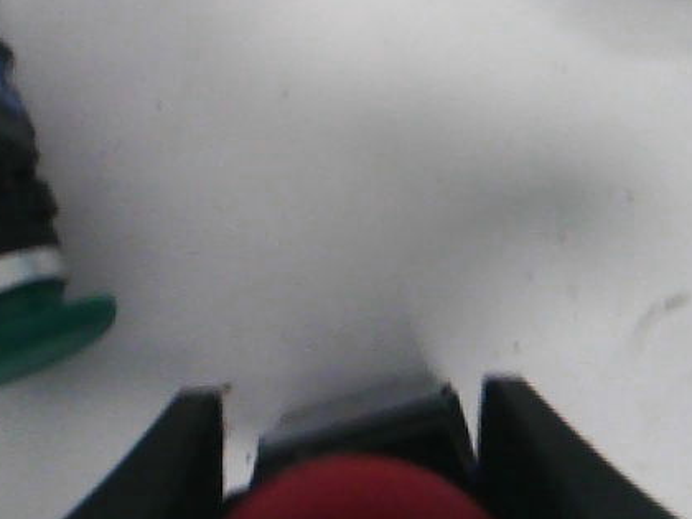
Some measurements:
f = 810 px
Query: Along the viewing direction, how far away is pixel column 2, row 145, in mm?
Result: 146mm
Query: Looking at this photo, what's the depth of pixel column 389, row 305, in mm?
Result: 170mm
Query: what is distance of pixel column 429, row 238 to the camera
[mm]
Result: 171mm
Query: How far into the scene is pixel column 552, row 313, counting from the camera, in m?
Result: 0.172m
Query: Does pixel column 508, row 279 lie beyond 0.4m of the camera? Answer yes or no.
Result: no
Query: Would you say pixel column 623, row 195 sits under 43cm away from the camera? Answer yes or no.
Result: yes
